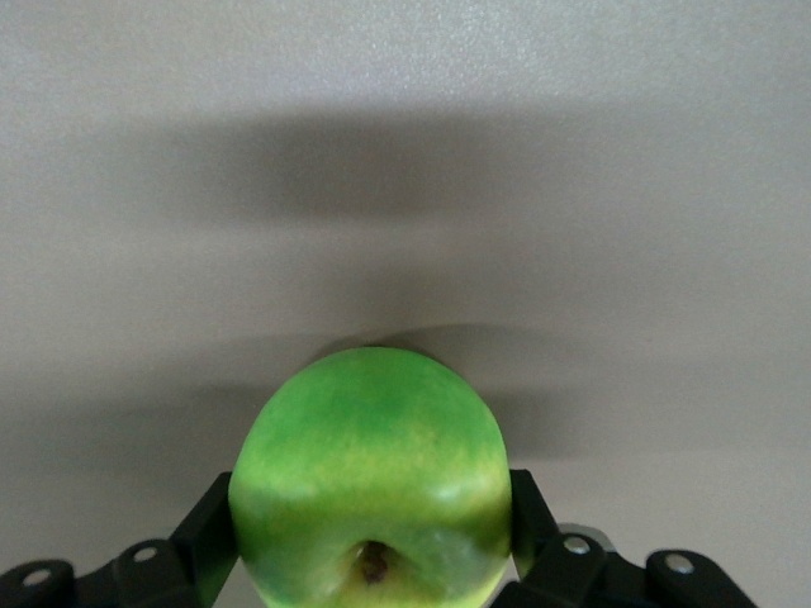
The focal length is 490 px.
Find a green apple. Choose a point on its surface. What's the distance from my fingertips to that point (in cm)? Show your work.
Where the fingertips would meet: at (376, 484), depth: about 16.4 cm
Green apple: at (370, 488), depth: about 11.4 cm
Forward = object depth - fingertip depth = 11.4 - 16.4 = -5.0 cm
Right of the fingertips: about 0.2 cm
Down from the fingertips: about -1.7 cm
Distance = sqrt(forward^2 + right^2 + down^2) = sqrt((-5.0)^2 + 0.2^2 + (-1.7)^2) = 5.3 cm
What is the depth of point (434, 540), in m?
0.12
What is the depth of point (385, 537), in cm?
11.7
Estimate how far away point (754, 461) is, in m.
0.18
